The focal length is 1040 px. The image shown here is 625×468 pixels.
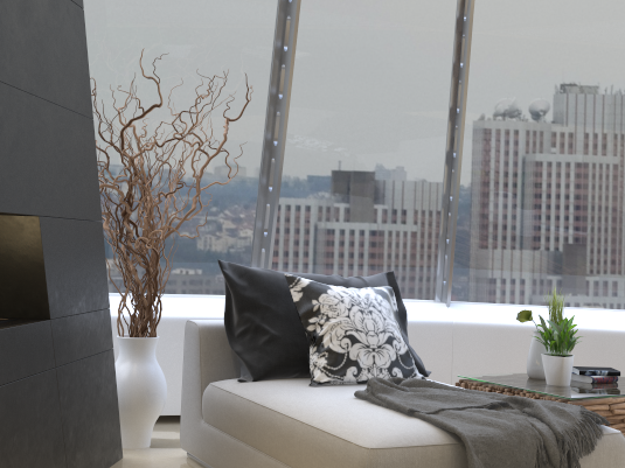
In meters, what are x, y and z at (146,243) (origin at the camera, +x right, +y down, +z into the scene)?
(-0.86, 0.05, 5.47)

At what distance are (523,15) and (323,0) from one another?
4.24 feet

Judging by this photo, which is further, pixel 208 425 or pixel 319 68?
pixel 319 68

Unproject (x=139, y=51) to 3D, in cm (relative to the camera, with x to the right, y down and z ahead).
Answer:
(-104, -110, 627)

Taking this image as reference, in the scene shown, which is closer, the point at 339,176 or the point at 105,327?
the point at 105,327

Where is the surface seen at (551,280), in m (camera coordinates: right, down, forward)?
(1.61, 0.32, 6.91)

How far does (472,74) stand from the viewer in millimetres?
6716

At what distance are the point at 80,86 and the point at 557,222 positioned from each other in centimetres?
361

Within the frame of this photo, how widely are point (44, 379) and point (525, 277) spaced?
379 centimetres

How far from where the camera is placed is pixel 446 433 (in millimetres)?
3714

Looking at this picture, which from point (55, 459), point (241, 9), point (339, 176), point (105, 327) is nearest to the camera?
point (55, 459)

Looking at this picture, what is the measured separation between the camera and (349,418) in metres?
3.91

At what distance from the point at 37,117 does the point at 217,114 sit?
266 cm

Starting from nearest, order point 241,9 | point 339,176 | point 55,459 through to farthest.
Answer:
point 55,459
point 241,9
point 339,176

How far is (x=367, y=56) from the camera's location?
6577mm

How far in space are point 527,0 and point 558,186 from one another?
1228 mm

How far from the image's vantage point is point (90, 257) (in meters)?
4.59

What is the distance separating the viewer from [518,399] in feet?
13.3

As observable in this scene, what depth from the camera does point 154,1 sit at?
6203 millimetres

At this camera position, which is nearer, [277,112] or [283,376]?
[283,376]

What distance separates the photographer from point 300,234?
22.4 ft

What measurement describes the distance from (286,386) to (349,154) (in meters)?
2.42

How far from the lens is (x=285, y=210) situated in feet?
22.2
